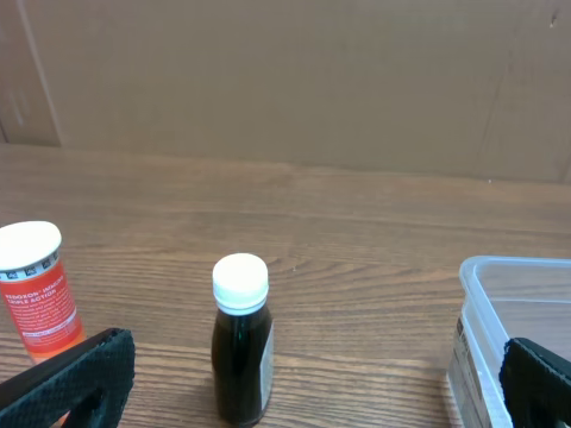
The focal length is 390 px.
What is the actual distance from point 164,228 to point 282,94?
0.257m

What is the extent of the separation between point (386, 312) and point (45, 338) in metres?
0.249

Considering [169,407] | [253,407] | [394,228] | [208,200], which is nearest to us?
[253,407]

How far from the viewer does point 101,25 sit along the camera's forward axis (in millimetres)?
540

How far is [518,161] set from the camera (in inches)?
22.49

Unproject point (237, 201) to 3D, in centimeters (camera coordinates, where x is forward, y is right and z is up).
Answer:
(50.3, -6.0, 1.6)

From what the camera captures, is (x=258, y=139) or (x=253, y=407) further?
(x=258, y=139)

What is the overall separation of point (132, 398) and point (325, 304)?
16.4cm

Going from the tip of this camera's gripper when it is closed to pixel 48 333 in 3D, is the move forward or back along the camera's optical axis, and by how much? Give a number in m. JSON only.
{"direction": "forward", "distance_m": 0.108}

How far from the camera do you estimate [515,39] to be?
488 millimetres

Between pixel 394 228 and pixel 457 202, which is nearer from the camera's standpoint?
pixel 394 228

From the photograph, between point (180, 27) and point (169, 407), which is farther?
point (180, 27)

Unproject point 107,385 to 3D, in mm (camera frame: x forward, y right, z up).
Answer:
(87, -39, -38)

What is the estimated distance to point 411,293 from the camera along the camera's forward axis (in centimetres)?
35.8

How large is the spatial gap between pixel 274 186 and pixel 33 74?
0.387 m

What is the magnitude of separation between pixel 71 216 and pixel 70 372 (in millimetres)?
439

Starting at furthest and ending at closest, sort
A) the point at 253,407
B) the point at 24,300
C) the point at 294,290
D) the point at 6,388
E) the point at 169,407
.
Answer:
1. the point at 294,290
2. the point at 169,407
3. the point at 253,407
4. the point at 24,300
5. the point at 6,388

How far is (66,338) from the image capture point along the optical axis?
8.33 inches

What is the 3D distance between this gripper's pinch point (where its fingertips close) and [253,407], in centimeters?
16.8

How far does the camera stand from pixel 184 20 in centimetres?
52.4

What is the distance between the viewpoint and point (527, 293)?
24.6 cm

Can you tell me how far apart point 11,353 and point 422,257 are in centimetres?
37.0

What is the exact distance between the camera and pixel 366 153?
592 millimetres

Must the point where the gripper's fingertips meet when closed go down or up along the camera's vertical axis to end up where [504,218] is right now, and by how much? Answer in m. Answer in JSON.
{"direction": "up", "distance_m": 0.029}

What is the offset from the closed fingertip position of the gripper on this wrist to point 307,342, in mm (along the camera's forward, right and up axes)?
(211, 11, -69)

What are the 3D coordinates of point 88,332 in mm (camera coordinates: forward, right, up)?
(315, -154, -93)

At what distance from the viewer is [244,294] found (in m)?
0.199
